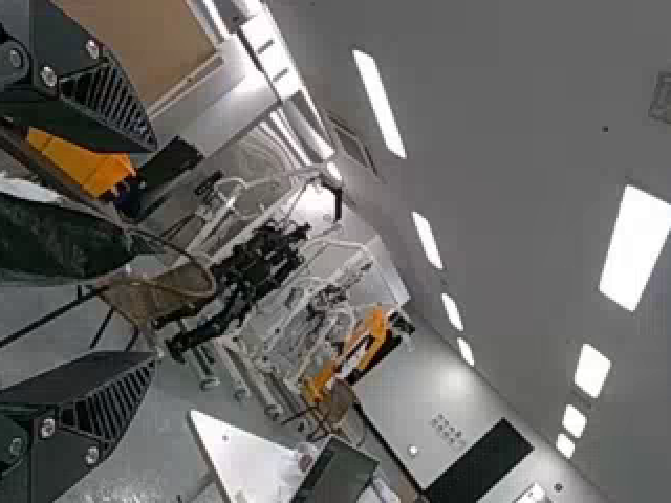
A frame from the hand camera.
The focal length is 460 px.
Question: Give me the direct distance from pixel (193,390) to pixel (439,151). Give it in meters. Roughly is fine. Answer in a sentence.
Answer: The 3D distance between pixel (193,390) and pixel (439,151) comes to 2.8 metres.

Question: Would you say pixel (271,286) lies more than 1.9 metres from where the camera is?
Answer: yes

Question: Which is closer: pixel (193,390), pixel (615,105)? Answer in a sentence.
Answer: Of pixel (193,390) and pixel (615,105), the one in front from the camera's view is pixel (615,105).

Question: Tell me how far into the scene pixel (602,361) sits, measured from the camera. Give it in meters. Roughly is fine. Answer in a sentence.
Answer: Pixel (602,361) has a depth from the camera of 4.3 metres.

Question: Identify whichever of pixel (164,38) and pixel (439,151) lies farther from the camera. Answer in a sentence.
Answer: Comparing pixel (164,38) with pixel (439,151), the object at greater depth is pixel (439,151).

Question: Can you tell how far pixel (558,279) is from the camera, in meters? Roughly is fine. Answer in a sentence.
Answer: The camera's distance to pixel (558,279) comes out to 3.9 metres.

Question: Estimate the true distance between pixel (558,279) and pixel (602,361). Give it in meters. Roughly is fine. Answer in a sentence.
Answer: The distance of pixel (558,279) from pixel (602,361) is about 1.0 metres.

